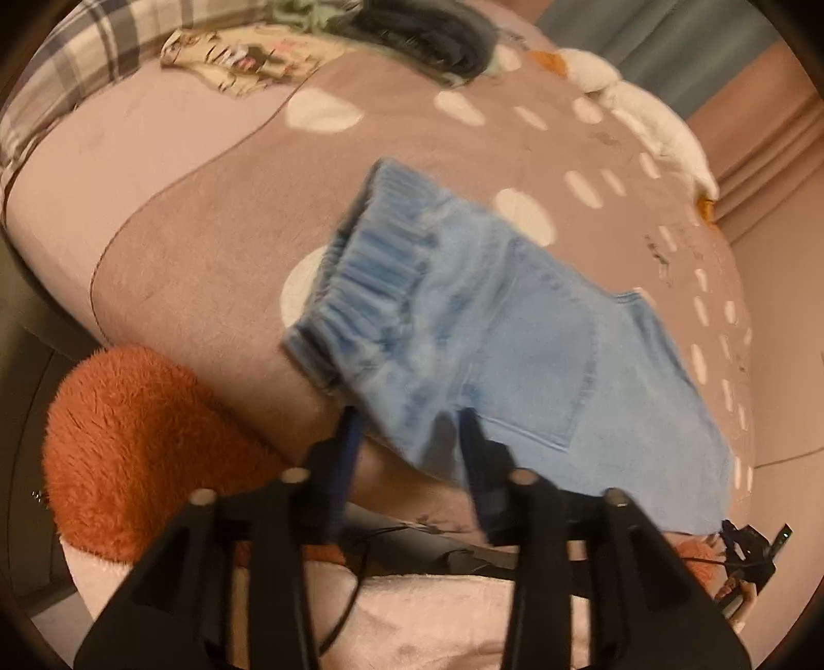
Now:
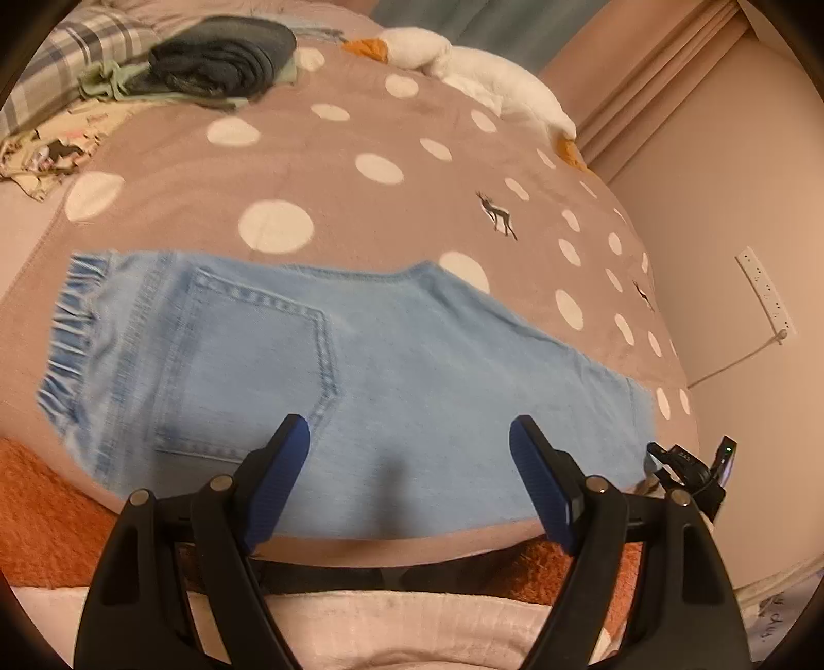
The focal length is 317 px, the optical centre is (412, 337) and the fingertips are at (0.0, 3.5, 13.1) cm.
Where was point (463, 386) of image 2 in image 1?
[647, 408]
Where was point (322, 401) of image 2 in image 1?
[584, 393]
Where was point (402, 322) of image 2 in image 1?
[622, 340]
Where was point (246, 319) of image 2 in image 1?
[548, 301]
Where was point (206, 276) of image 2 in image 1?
[524, 248]
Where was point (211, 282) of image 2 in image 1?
[527, 255]
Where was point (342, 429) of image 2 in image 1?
[590, 420]
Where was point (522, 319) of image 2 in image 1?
[683, 363]
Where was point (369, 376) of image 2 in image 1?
[608, 380]
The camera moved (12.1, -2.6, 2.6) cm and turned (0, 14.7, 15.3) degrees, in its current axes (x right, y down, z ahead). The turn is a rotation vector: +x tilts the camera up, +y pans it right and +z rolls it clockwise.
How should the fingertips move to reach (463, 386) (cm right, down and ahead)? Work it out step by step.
In image 1: (647, 408)
Lens distortion: too large to triangulate
Depth ~ 25.5 cm
Right of the camera = (x - centre x) * depth / focal length = (463 - 412) * 25.5 / 317 = 4.1 cm
Down from the camera = (y - centre y) * depth / focal length = (386 - 337) * 25.5 / 317 = 3.9 cm
From the fingertips = (right, down, depth) - fingertips = (4.1, 3.9, 25.5) - (0.0, 3.5, 13.1) = (4.1, 0.4, 12.4) cm
Is that point where the fingertips would close? no
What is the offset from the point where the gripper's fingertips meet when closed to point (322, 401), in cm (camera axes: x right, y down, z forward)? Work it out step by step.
In image 1: (584, 393)
Lens distortion: too large to triangulate
Depth ~ 17.9 cm
Right of the camera ~ -5.4 cm
Down from the camera ~ 3.8 cm
From the fingertips = (right, down, depth) - fingertips = (-5.4, 3.8, 17.9) - (0.0, 3.5, 13.1) = (-5.4, 0.3, 4.8) cm
Is that point where the fingertips would close? no
